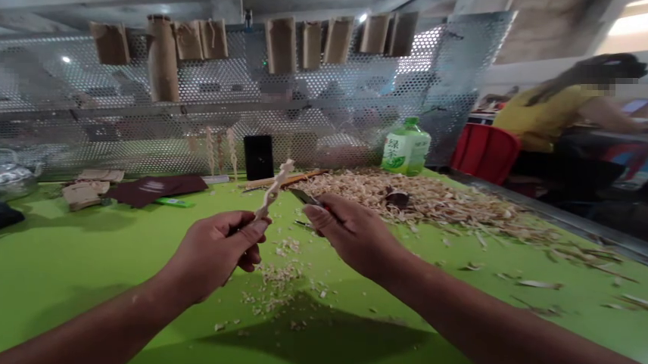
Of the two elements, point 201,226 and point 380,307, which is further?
point 380,307

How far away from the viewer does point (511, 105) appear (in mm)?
1813

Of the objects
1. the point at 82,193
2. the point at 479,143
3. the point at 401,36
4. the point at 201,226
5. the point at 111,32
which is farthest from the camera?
the point at 479,143

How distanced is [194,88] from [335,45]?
558.0 cm

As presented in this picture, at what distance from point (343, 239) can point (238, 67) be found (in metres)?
4.906

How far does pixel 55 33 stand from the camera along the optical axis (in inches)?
129.80

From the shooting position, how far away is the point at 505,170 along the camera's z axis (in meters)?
1.644

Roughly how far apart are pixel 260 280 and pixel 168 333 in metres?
0.132

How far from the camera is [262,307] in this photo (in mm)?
294

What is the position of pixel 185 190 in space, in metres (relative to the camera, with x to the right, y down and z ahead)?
(-0.355, 0.033, 0.559)

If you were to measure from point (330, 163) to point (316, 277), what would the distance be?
55.6 cm

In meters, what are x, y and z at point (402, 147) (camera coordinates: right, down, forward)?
(0.196, -0.122, 0.733)

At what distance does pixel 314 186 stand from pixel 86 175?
0.676 meters

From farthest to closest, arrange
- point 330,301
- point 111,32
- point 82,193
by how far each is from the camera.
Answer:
1. point 82,193
2. point 111,32
3. point 330,301

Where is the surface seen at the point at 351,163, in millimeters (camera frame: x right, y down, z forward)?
(81, -83, 860)

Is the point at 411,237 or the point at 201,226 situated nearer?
the point at 201,226

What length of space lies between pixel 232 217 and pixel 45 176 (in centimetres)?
84.9

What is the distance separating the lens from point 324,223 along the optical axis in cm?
26.1

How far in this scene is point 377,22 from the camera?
0.599m

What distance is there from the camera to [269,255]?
1.261ft

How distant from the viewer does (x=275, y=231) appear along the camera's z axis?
1.470 feet

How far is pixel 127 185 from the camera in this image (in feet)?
1.737

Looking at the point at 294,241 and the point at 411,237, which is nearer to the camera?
the point at 294,241
